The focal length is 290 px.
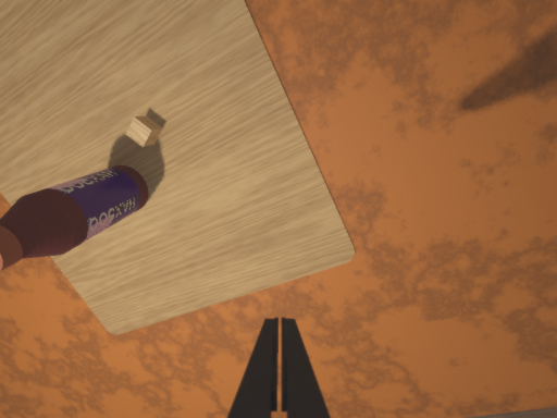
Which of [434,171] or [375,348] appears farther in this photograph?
[375,348]

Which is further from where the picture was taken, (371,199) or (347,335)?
(347,335)

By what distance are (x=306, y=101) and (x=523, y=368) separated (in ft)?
1.190

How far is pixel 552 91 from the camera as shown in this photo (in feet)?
0.736

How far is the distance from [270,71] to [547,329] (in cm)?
36.9

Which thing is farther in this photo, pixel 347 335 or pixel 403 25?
pixel 347 335

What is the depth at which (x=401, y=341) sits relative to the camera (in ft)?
1.083

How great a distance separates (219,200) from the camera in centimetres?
30.5

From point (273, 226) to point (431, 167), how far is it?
158 mm

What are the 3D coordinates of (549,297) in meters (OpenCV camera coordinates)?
(0.262, 0.086, 0.282)

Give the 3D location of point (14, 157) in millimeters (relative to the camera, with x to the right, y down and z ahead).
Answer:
(-297, -58, 329)

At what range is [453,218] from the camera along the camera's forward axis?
0.271 meters

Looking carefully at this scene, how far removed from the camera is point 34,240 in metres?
0.205

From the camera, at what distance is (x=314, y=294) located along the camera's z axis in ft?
1.075

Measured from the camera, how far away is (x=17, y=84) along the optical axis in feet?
0.974

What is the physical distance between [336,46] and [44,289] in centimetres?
47.0

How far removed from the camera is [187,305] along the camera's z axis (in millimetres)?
364
